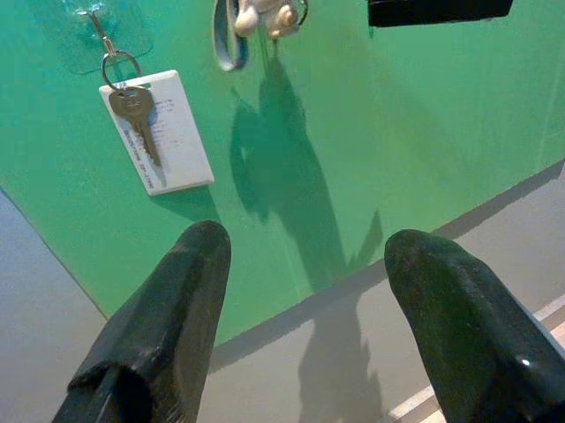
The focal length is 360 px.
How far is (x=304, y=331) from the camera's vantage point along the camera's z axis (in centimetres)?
45.3

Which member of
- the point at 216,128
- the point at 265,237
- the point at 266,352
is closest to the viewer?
the point at 216,128

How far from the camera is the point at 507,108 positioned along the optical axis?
406mm

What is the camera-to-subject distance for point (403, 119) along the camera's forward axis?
34.3cm

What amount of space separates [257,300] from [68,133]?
225 mm

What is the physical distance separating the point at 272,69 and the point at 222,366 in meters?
0.326

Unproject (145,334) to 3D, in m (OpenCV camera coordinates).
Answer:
(-0.023, 0.021, 0.059)

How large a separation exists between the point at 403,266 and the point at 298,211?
0.243 metres

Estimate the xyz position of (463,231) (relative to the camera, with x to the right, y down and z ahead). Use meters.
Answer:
(0.253, 0.031, 0.507)

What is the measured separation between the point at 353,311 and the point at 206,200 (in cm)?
28.6

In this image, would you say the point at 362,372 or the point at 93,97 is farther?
the point at 362,372

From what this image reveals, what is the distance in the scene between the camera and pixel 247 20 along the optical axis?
17.5cm

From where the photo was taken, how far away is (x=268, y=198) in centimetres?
31.5

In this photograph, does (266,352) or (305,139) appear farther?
(266,352)

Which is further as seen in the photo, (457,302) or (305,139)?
(305,139)

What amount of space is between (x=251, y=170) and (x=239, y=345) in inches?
8.69

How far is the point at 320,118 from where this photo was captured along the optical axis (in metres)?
0.302

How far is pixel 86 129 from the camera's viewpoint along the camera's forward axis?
23.0 centimetres

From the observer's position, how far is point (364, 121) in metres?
0.323

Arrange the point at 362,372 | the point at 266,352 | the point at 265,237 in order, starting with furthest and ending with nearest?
the point at 362,372
the point at 266,352
the point at 265,237

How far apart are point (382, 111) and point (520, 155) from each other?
25.3cm

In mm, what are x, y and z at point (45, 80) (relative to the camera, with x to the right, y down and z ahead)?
(-140, -76, 210)

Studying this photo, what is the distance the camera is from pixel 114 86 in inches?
8.64
